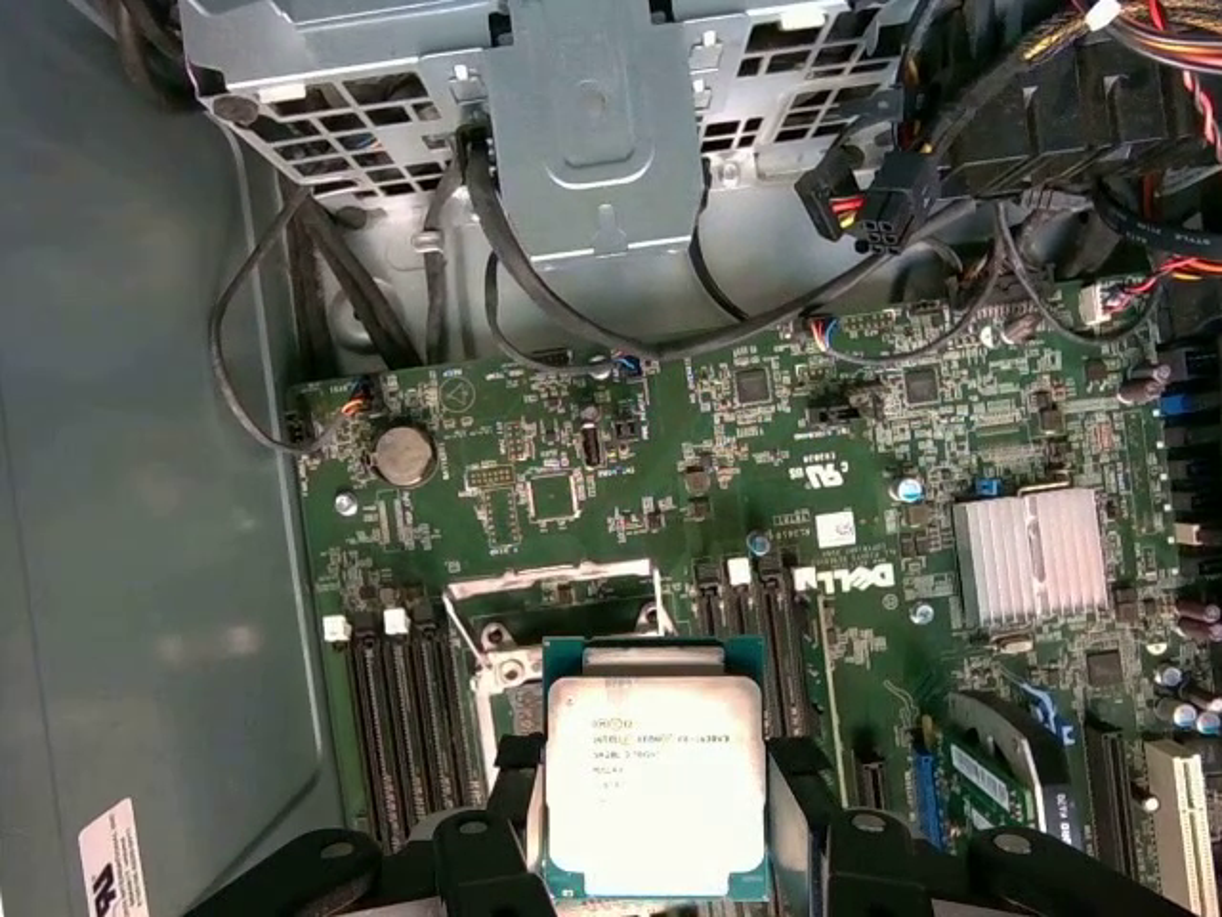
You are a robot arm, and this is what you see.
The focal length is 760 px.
> What does the finned heatsink at pixel (x=1032, y=554) measure across (cm)?
A grasp on the finned heatsink at pixel (x=1032, y=554) requires a jaw opening of about 4.8 centimeters.
> Please report the distance between the lens and the cpu cover at pixel (x=562, y=577). I need it in cm.
The distance between the lens and the cpu cover at pixel (x=562, y=577) is 26.4 centimeters.
